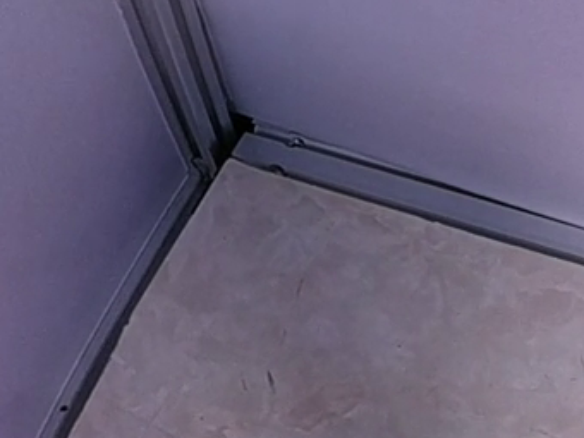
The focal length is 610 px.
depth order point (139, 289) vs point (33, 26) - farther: point (139, 289)
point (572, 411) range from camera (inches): 10
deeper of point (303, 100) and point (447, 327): point (303, 100)
